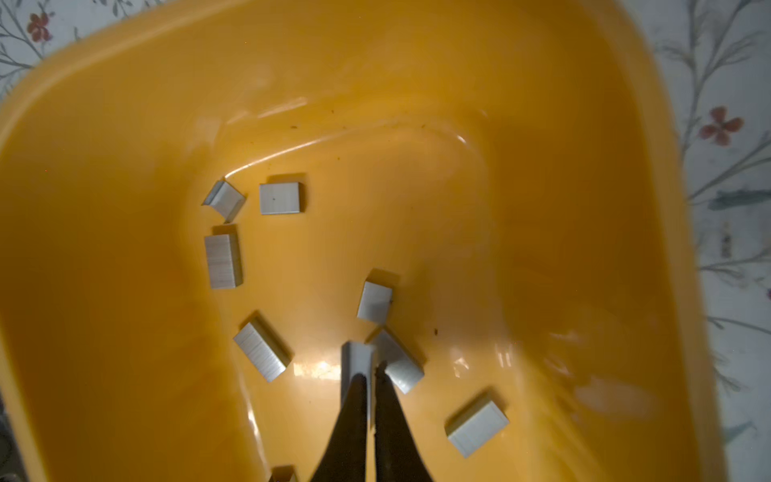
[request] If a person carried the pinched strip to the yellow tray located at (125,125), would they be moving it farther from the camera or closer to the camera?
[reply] closer
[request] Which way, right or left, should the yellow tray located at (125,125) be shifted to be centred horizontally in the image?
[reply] right
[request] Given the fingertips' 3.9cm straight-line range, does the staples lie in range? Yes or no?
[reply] no
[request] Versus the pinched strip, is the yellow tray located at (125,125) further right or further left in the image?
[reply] left
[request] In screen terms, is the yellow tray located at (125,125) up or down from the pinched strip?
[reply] up
